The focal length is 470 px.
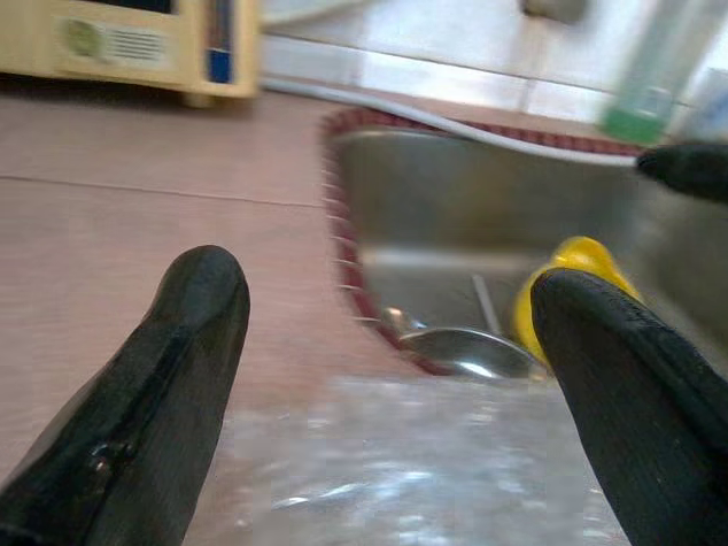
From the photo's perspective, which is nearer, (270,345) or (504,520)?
(504,520)

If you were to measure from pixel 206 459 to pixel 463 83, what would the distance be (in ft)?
1.637

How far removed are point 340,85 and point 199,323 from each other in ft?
1.460

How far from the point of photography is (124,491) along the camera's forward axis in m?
0.054

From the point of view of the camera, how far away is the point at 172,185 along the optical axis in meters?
0.250

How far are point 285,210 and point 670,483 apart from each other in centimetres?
21.7

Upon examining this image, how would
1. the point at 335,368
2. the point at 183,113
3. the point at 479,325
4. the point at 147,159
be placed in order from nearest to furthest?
the point at 335,368
the point at 147,159
the point at 183,113
the point at 479,325

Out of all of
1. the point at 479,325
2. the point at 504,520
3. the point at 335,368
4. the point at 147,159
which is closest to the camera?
the point at 504,520

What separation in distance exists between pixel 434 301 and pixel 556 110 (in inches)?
10.72

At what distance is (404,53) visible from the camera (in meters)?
0.469

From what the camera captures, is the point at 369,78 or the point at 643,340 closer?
the point at 643,340

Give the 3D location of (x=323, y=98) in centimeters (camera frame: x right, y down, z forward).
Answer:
(-3.7, -15.8, 41.8)

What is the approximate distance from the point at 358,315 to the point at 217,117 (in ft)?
0.729

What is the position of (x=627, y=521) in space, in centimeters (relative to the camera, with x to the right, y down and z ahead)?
(4.0, 3.8, 7.0)

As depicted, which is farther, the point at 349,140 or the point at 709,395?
the point at 349,140

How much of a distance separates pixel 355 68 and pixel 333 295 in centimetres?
34.7

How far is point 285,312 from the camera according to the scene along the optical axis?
0.609ft

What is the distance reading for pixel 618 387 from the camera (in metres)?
0.074

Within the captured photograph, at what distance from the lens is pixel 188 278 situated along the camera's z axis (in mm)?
85

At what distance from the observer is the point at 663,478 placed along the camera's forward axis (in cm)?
6.3

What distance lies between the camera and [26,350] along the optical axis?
0.483ft

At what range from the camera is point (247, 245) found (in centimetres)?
21.8

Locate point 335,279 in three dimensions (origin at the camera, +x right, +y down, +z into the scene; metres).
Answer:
(-0.013, 0.003, 0.211)
